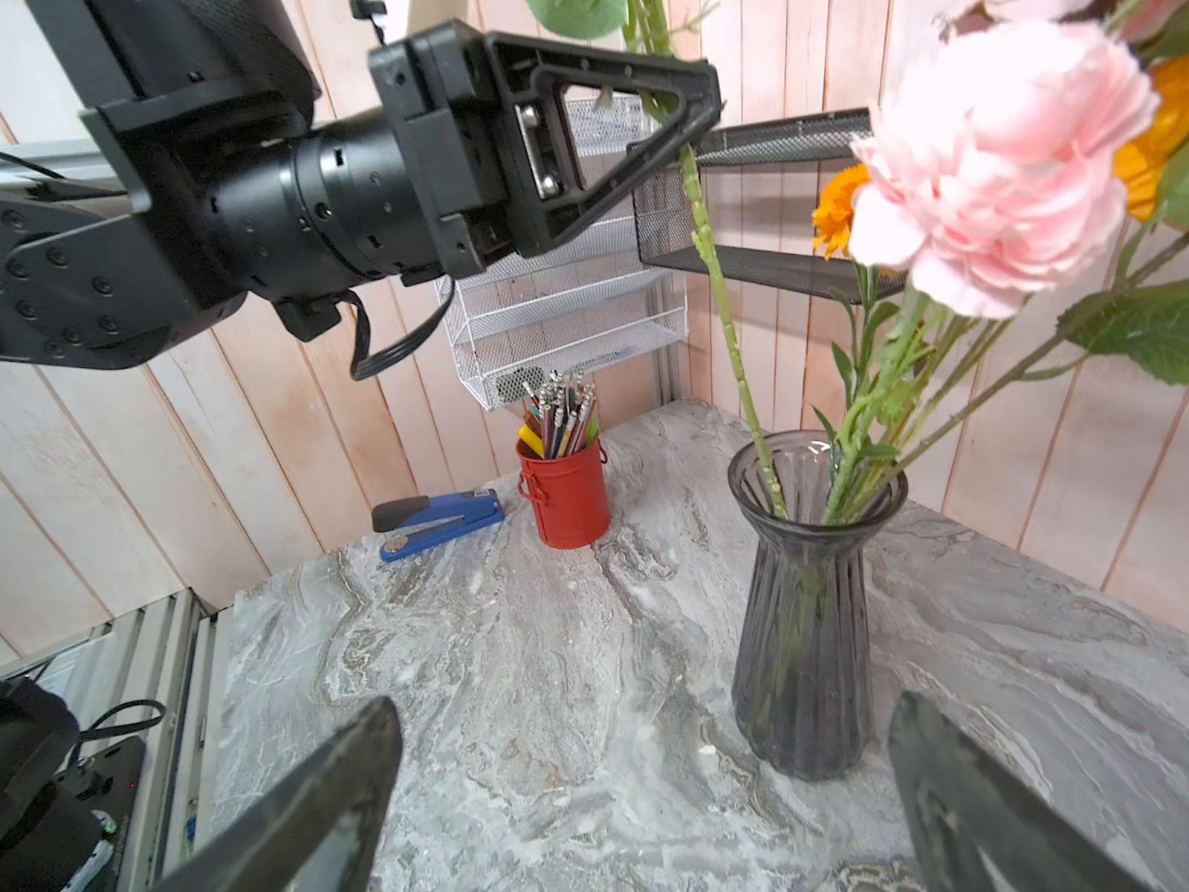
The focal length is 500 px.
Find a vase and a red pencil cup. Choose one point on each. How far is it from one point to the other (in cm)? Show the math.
Vase: pixel (804, 652), depth ≈ 29.3 cm
Red pencil cup: pixel (561, 485), depth ≈ 56.0 cm
Difference across the image ≈ 20.3 cm
Depth difference = 56.0 − 29.3 = 26.7 cm
Straight-line distance = √(difference across the image² + depth difference²) = √(20.3² + 26.7²) = 33.5 cm
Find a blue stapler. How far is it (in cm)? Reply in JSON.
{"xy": [422, 522], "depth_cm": 62.0}
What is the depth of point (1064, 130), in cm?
12.1
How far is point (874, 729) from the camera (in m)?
0.38
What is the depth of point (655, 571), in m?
0.55
